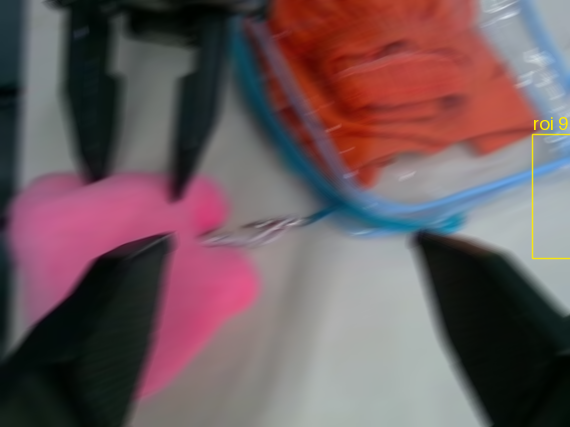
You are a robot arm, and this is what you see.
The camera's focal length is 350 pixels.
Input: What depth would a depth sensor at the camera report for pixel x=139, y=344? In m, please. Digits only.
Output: 0.077
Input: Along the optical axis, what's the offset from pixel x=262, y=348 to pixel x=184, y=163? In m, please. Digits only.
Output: -0.033
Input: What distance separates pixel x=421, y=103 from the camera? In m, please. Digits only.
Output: 0.204
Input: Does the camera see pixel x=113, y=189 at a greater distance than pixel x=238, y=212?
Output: Nope.
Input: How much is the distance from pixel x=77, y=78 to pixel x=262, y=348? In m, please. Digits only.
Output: 0.144
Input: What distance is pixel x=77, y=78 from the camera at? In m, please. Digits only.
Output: 0.132
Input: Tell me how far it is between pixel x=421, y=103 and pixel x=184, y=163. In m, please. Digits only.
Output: 0.142
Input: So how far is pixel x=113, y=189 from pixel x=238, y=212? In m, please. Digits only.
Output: 0.073
